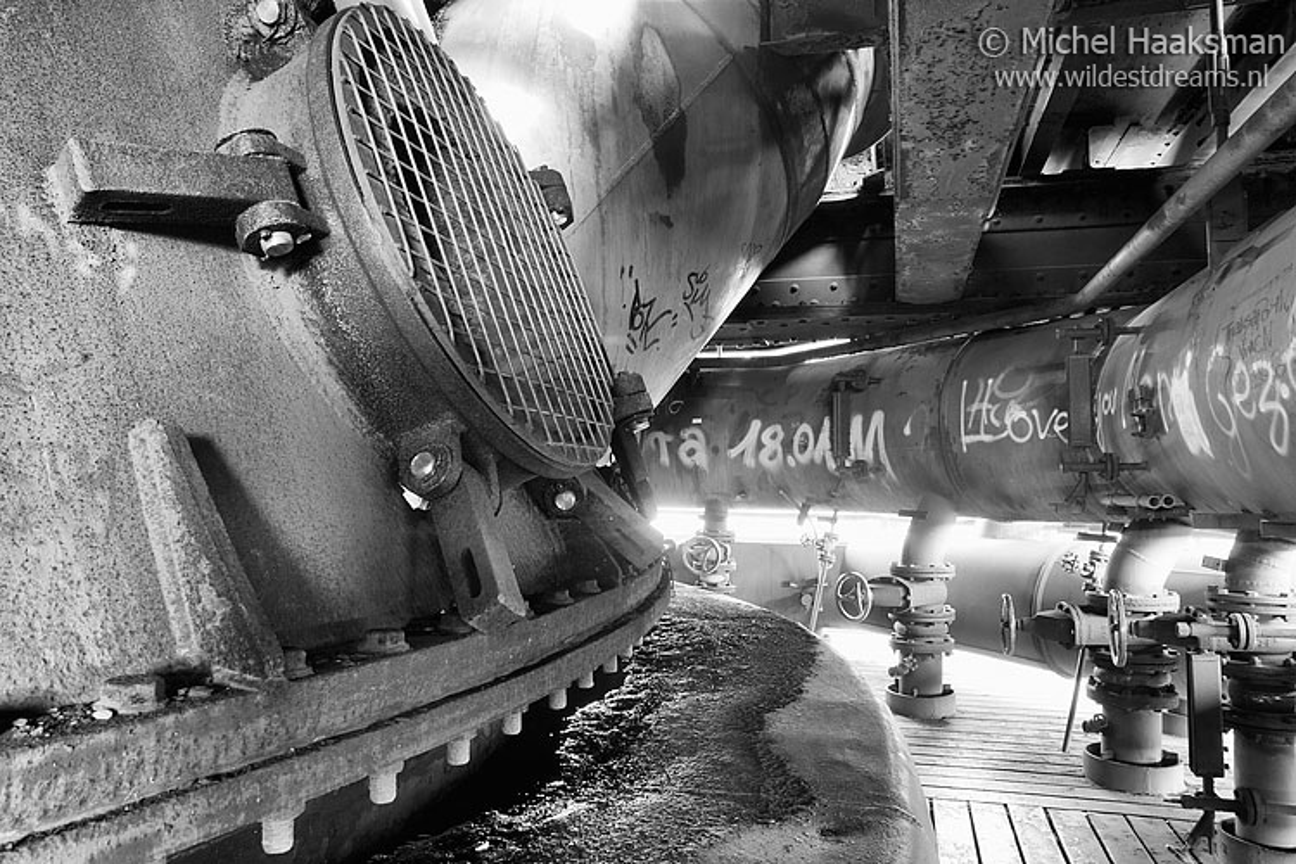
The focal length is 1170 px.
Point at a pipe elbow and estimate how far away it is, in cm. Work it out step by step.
Location: (1146, 557)
Edges: (1106, 590), (1181, 522)
Apparent size = sqrt((1181 - 1106)**2 + (590 - 522)**2) = 101 px
True size ~ 35.3 cm
Depth = focal length * true size / apparent size = 1170 * 35.3 / 101 = 408.9 cm
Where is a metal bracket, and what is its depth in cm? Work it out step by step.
Location: (189, 189)
Edges: (50, 175), (327, 227)
Apparent size = sqrt((327 - 50)**2 + (227 - 175)**2) = 282 px
True size ~ 38.6 cm
Depth = focal length * true size / apparent size = 1170 * 38.6 / 282 = 160.1 cm
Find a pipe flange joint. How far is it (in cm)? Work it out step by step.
Location: (1136, 603)
Edges: (1087, 602), (1179, 603)
Apparent size = sqrt((1179 - 1087)**2 + (603 - 602)**2) = 92 px
True size ~ 32.2 cm
Depth = focal length * true size / apparent size = 1170 * 32.2 / 92 = 409.5 cm
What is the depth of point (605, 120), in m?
2.509
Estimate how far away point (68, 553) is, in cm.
150.5
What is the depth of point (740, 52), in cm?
278.7
